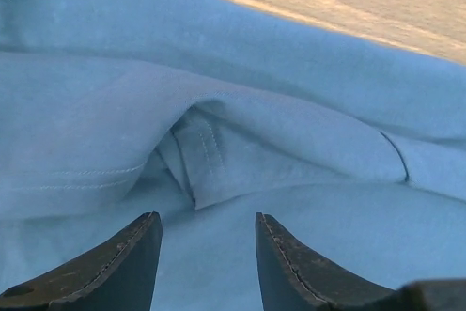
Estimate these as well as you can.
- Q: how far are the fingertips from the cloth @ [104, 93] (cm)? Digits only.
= 8.2
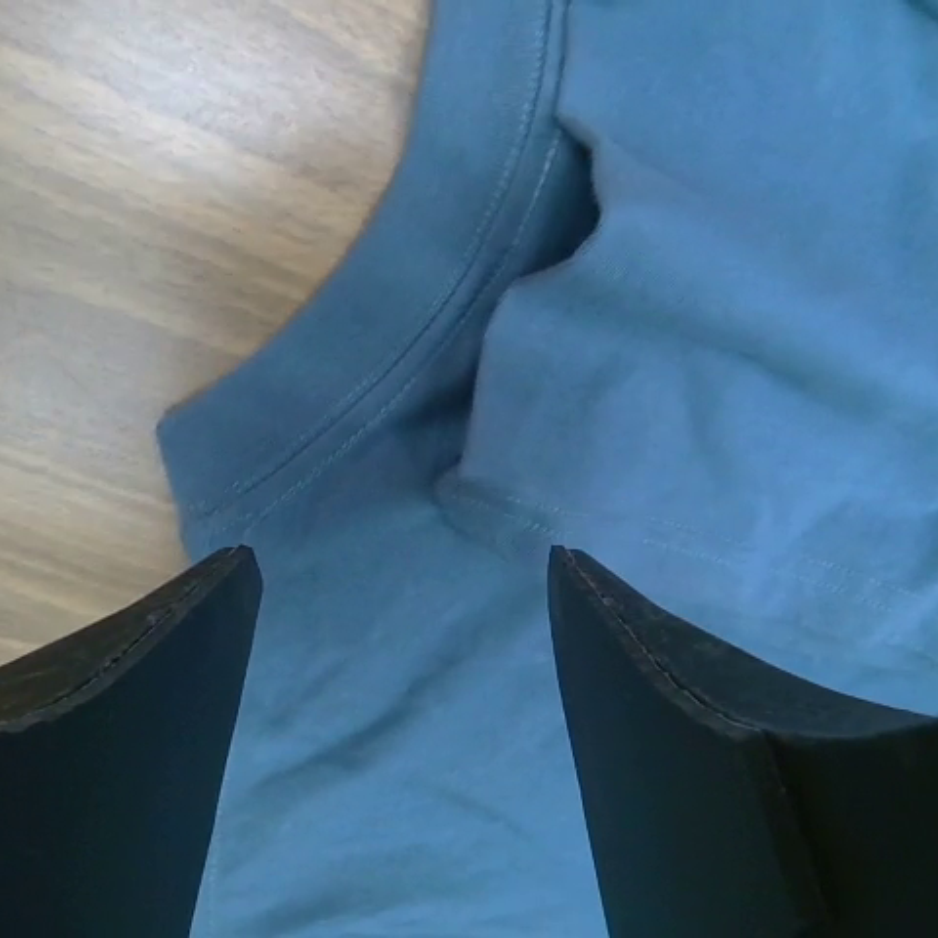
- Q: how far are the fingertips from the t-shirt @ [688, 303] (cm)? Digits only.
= 9.1
